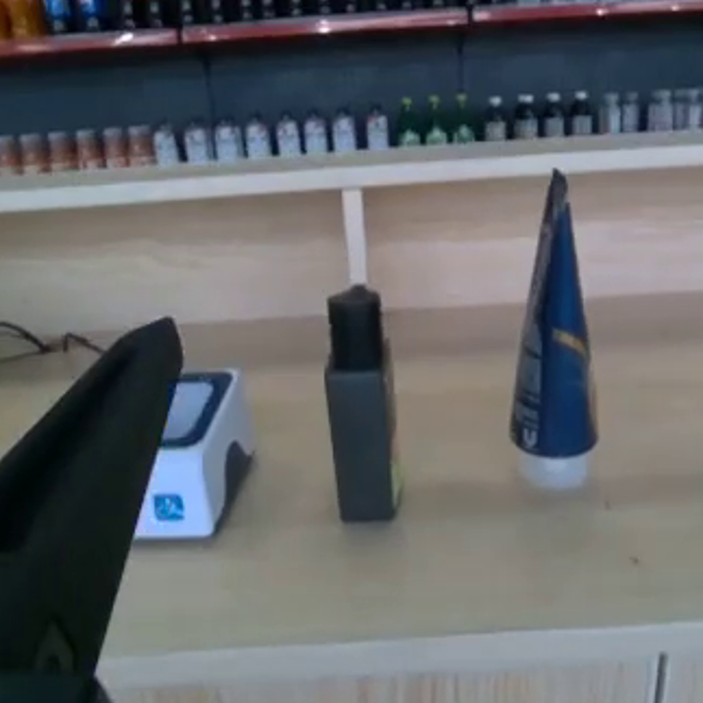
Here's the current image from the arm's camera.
Seen from the camera, the white box-shaped barcode scanner lies at a depth of 41.6 cm.
In reality, the dark grey rectangular pump bottle is 3.7 cm wide.
Lengthwise, the dark grey rectangular pump bottle comes in at around 14.1 cm.
A string stretched from the white cap to the white box-shaped barcode scanner would measure 21.2 cm.
Relative to the camera, the white cap sits at a depth of 43.8 cm.
